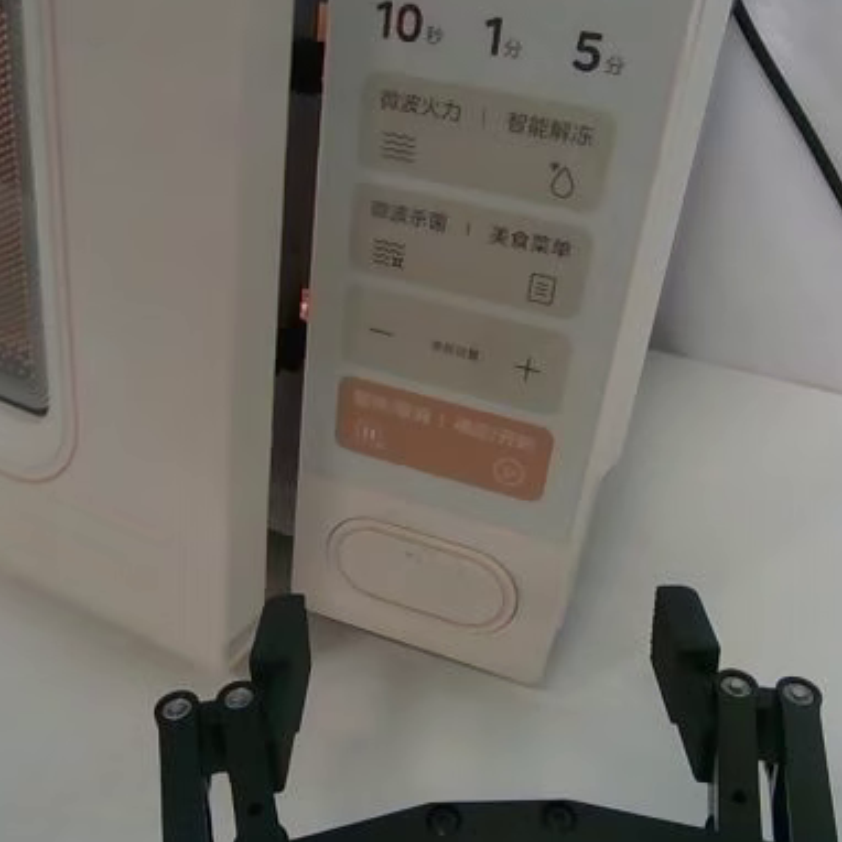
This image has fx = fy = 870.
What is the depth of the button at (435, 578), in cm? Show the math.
Physical size ≈ 5.7 cm
Endpoints: (328, 545), (517, 604)
Size in the image = √((517 − 328)² + (604 − 545)²) = 198 px
Distance = focal length × physical size ÷ size in the image = 870 × 5.7 ÷ 198 = 25.0 cm
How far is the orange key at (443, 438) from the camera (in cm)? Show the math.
Physical size ≈ 5.8 cm
Endpoints: (337, 409), (548, 467)
Size in the image = √((548 − 337)² + (467 − 409)²) = 219 px
Distance = focal length × physical size ÷ size in the image = 870 × 5.8 ÷ 219 = 23.0 cm
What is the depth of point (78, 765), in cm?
22.9
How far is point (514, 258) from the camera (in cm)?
20.3
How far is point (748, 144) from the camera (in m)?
0.460
